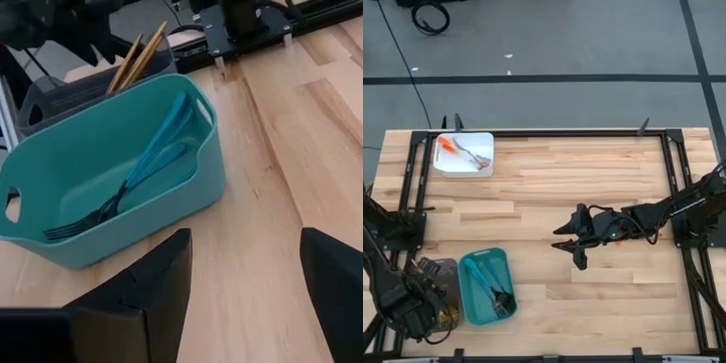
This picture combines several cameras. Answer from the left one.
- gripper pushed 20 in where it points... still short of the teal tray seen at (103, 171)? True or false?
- False.
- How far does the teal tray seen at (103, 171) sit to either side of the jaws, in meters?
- 0.146 m left.
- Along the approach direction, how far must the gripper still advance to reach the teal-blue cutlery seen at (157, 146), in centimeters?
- 23.4 cm.
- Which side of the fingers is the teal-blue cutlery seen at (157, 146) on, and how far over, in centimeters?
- 7.5 cm left.
